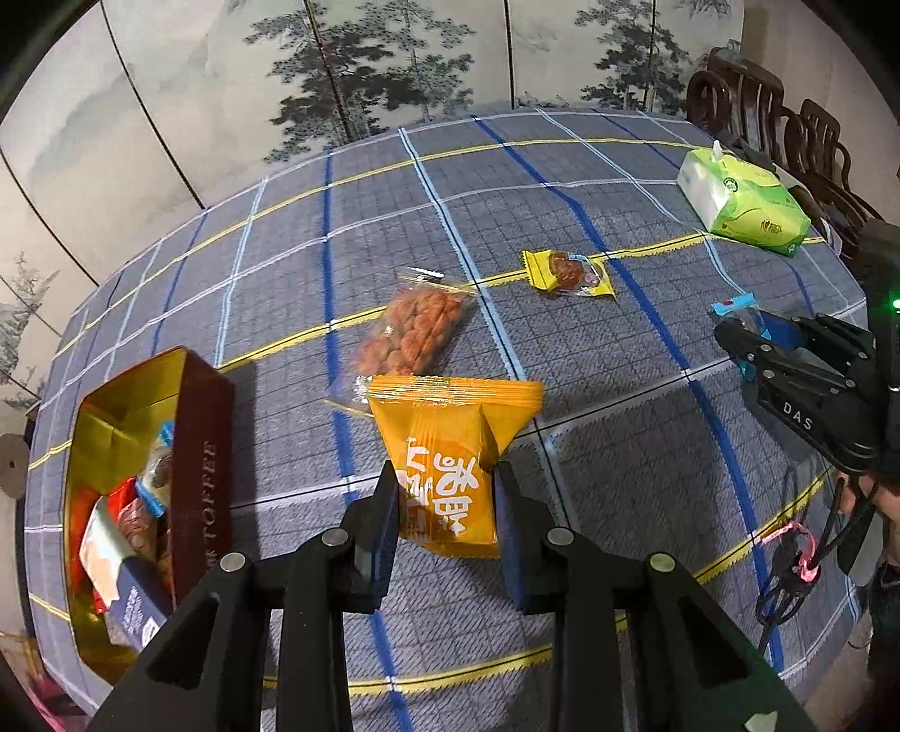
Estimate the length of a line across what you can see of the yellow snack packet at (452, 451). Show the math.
Real size ≈ 6.1 cm
Opposite edges: (447, 555), (456, 378)
Size in the image = √((456 − 447)² + (555 − 378)²) = 177 px
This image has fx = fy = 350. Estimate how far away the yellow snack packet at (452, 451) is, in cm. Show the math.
Depth = focal length × real size / size in the image = 350 × 6.1 / 177 = 12.1 cm
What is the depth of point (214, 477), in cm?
16.9
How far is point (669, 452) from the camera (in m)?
0.16
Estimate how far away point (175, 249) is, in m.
0.35
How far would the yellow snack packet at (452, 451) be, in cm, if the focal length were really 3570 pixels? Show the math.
Depth = focal length × real size / size in the image = 3570 × 6.1 / 177 = 123.0 cm
